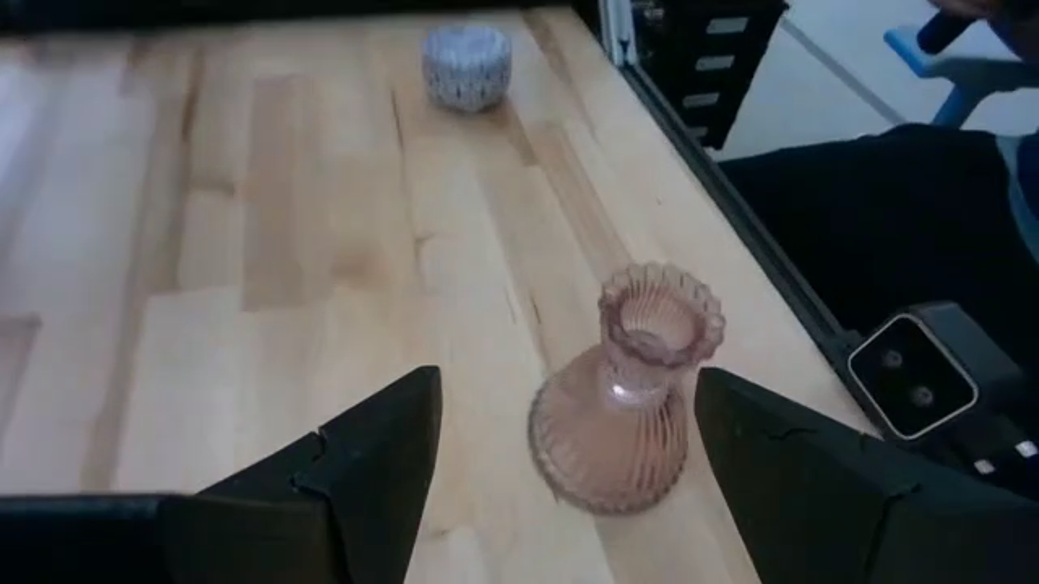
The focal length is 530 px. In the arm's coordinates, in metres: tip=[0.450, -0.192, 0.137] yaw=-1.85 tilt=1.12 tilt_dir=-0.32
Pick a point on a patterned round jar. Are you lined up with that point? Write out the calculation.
Patterned round jar: pixel (466, 51)
Where the gripper would land if lowered straight down: (518, 583)
Offset right in the image ≈ -0.046 m
Offset up in the image ≈ 0.310 m
Image right, in the arm's axes = (cos(yaw), sin(yaw)) = (cos(-1.85), sin(-1.85)) = (-0.276, -0.961)
Image up, in the arm's axes = (-sin(yaw), cos(yaw)) = (0.961, -0.276)
Move = offset right × image right + offset up × image up = -0.046 × (-0.276, -0.961) + 0.310 × (0.961, -0.276) = (0.311, -0.041) m
Target = tip + move = (0.450, -0.192) + (0.311, -0.041) = (0.761, -0.233) m
Length of the move = √(0.311² + (-0.041)²) = 0.314 m
Lined up (within 0.02 m)? 0.314 ≥ 0.02, so no
